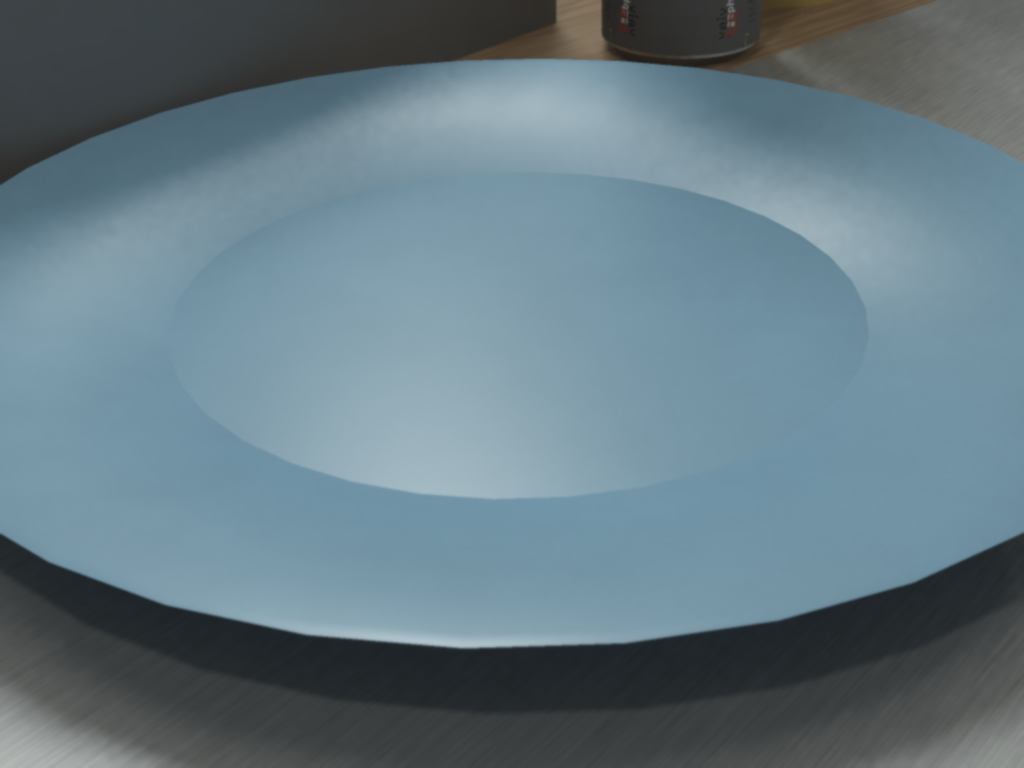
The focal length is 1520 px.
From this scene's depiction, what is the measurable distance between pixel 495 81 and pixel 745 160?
0.270 feet

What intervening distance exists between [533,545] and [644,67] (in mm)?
228

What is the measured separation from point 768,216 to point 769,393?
0.287 ft

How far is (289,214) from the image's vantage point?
38.5cm

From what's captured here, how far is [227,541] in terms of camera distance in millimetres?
248

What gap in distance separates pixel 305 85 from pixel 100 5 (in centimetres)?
6.4

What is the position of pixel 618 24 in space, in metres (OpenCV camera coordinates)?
(0.035, -0.117, 0.493)

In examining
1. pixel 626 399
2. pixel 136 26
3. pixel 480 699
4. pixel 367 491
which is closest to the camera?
pixel 480 699

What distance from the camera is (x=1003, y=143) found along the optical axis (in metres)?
0.431

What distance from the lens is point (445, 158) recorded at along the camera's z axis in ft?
1.346

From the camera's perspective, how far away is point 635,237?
0.370 m

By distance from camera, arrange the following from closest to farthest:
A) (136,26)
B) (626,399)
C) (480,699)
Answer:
(480,699) → (626,399) → (136,26)

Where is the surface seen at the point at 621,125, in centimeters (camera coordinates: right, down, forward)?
(3.0, -7.1, 41.8)

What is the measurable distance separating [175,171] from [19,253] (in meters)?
0.057

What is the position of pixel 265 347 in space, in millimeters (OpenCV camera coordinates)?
(-53, -8, 324)

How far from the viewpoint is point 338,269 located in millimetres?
357

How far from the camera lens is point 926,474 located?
0.263m

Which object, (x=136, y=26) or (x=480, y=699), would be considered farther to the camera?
(x=136, y=26)

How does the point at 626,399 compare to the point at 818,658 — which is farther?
the point at 626,399

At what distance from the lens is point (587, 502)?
0.270 m

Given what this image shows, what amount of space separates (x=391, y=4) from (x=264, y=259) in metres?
0.143

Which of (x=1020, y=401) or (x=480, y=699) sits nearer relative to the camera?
(x=480, y=699)

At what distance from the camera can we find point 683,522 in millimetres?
256
